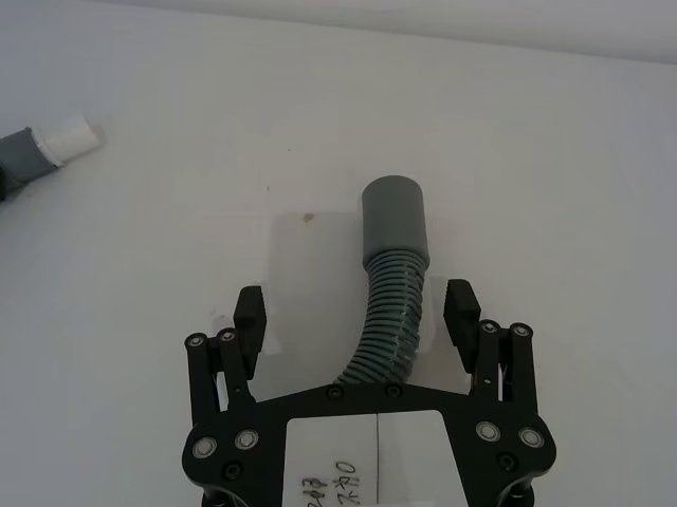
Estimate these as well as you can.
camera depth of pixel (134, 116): 256 millimeters
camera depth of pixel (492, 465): 97 millimeters
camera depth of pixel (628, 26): 241 millimeters
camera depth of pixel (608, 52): 255 millimeters
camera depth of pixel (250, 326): 157 millimeters
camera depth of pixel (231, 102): 257 millimeters
